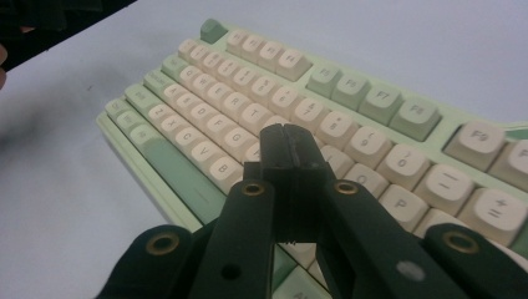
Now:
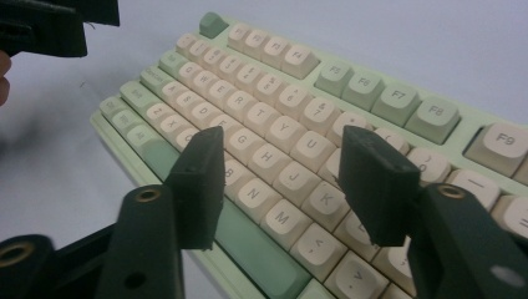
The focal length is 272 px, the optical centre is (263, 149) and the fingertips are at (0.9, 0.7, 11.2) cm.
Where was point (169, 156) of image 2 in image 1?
[169, 153]
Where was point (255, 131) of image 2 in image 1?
[249, 130]
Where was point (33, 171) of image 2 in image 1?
[32, 168]
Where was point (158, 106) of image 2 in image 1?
[160, 107]
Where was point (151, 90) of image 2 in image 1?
[153, 92]
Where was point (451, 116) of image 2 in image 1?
[430, 115]
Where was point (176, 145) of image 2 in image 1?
[175, 143]
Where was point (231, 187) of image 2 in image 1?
[224, 181]
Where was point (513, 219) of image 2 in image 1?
[483, 210]
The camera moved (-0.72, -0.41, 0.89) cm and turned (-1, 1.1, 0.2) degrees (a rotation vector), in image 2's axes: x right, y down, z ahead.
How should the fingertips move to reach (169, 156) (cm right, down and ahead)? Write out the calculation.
Match in image 1: (169, 153)
Lens distortion: small
Without the rotation = (169, 153) rotated by (1, -1.1, -0.2) degrees = (163, 149)
Shift in y = 149 − 156 = -7 px, too small to triangulate
Estimated depth ≈ 15.8 cm
Right of the camera = (x − centre x) × depth ÷ focal length = (169 − 263) × 15.8 ÷ 272 = -5.5 cm
Down from the camera = (y − centre y) × depth ÷ focal length = (156 − 149) × 15.8 ÷ 272 = 0.4 cm
Offset = (right, down, depth) − fingertips = (-5.5, 0.4, 15.8) − (0.9, 0.7, 11.2) = (-6.4, -0.3, 4.6) cm
If I closed now, would that point be between the fingertips? no
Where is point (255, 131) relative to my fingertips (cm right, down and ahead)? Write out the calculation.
Match in image 1: (249, 130)
Lens distortion: small
Without the rotation = (249, 130) rotated by (1, -1.1, -0.2) degrees = (244, 125)
Shift in x = 244 − 255 = -11 px
Pixels from centre = 244 − 263 = -19 px
Depth = (focal length × move right − pixels from centre × move ahead) ÷ shift = (272 × (-0.72) − (-19) × 0.89) ÷ (-11) = (-195.84 − (-16.91)) ÷ (-11) = -178.93 ÷ (-11) = 16.3 cm
Right of the camera = (x − centre x) × depth ÷ focal length = (255 − 263) × 16.3 ÷ 272 = -0.5 cm
Down from the camera = (y − centre y) × depth ÷ focal length = (131 − 149) × 16.3 ÷ 272 = -1.1 cm
Offset = (right, down, depth) − fingertips = (-0.5, -1.1, 16.3) − (0.9, 0.7, 11.2) = (-1.4, -1.8, 5.1) cm
If I closed now, would that point be between the fingertips? no
